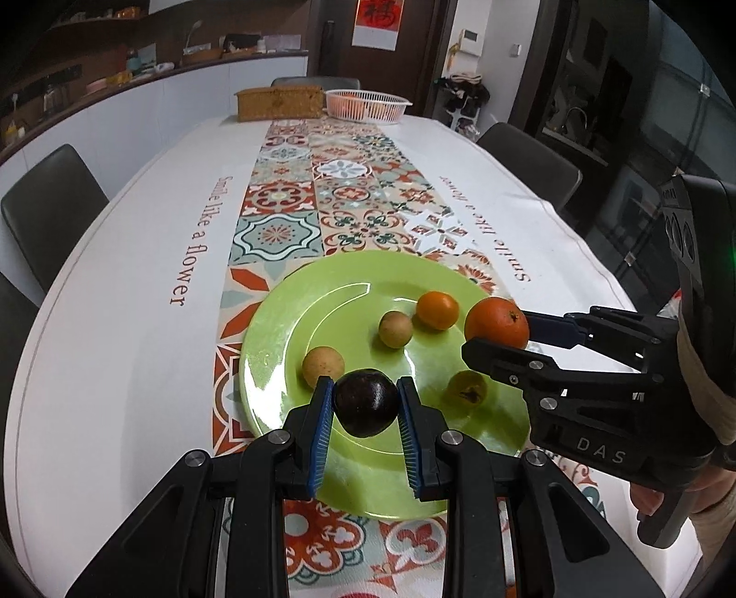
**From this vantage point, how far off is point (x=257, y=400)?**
6.2 inches

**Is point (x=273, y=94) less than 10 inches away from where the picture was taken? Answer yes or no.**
No

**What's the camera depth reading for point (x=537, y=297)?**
11.1 inches

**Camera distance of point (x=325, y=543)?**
4.8 inches

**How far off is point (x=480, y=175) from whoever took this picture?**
20.0 inches

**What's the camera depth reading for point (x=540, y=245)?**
14.2 inches

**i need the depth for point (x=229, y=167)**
15.9 inches

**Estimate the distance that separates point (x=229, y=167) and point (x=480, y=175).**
19.2 inches

